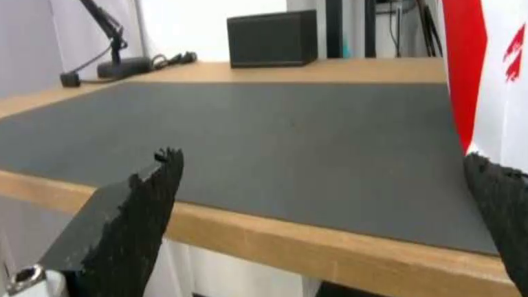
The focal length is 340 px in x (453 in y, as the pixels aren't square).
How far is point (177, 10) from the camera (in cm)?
107.0
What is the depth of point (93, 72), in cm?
123.4
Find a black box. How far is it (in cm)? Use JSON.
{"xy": [267, 40], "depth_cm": 82.4}
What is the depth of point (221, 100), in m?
0.598
